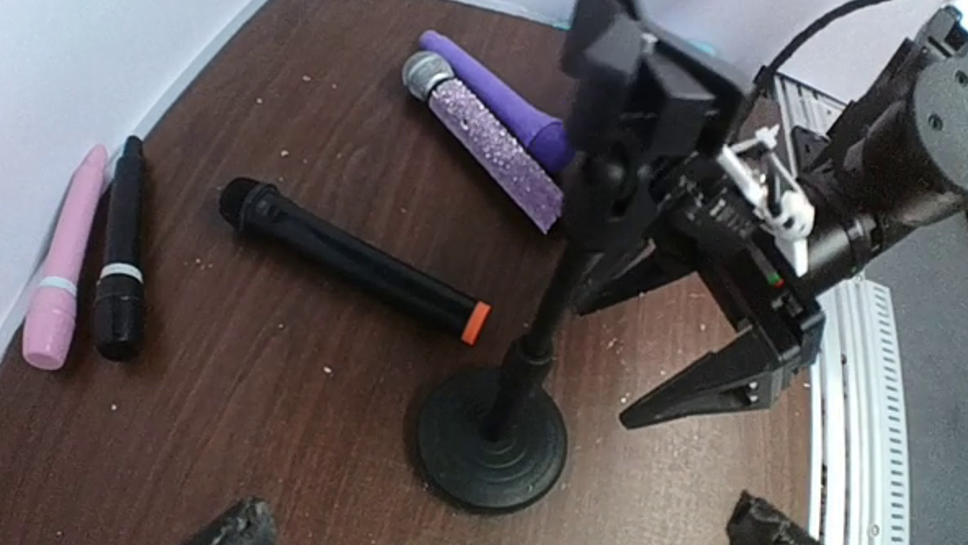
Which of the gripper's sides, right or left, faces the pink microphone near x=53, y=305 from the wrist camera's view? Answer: left
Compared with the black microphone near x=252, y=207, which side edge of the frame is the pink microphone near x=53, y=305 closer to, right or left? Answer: left
